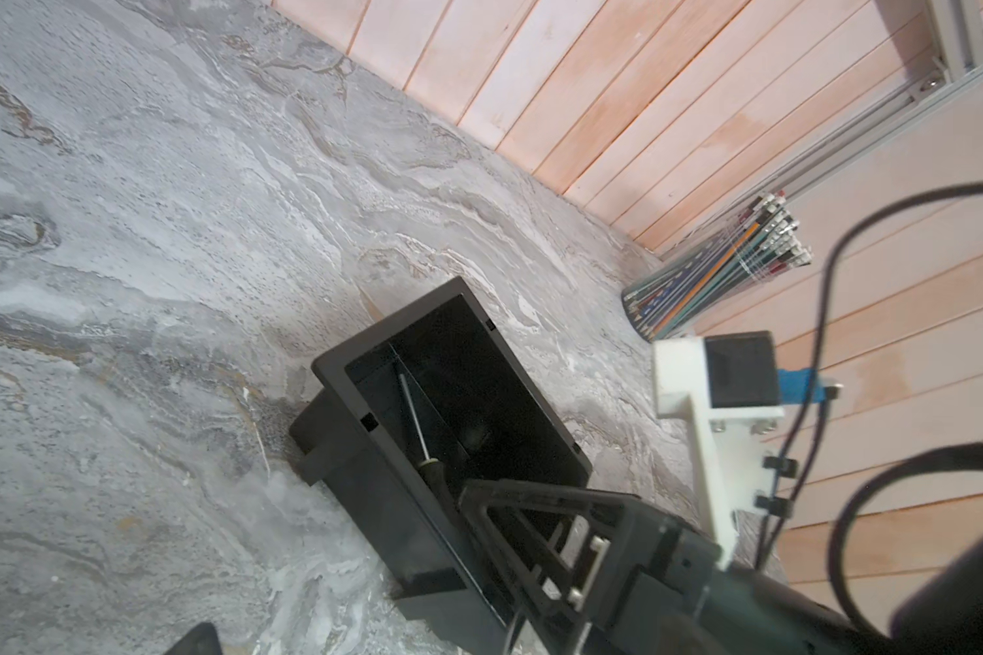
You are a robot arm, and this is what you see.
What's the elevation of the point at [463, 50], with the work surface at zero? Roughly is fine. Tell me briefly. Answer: Relative to the work surface, the height of the point at [463, 50] is 0.05 m.
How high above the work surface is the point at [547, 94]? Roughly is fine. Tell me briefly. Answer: Relative to the work surface, the height of the point at [547, 94] is 0.06 m.
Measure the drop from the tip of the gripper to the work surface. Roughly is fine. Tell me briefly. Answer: To bring its tips level with the work surface, the hand must descend 0.15 m.
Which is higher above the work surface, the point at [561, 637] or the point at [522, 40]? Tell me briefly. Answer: The one that's higher is the point at [561, 637].
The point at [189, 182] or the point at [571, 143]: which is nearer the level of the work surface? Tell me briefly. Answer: Of the point at [189, 182] and the point at [571, 143], the point at [189, 182] is lower.
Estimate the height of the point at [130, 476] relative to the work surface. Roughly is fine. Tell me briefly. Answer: The point at [130, 476] is 0.00 m above the work surface.
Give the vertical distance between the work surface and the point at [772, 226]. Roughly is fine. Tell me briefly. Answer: The point at [772, 226] is 0.17 m above the work surface.
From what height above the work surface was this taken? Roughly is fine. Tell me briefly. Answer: The lens's height over the work surface is 0.24 m.
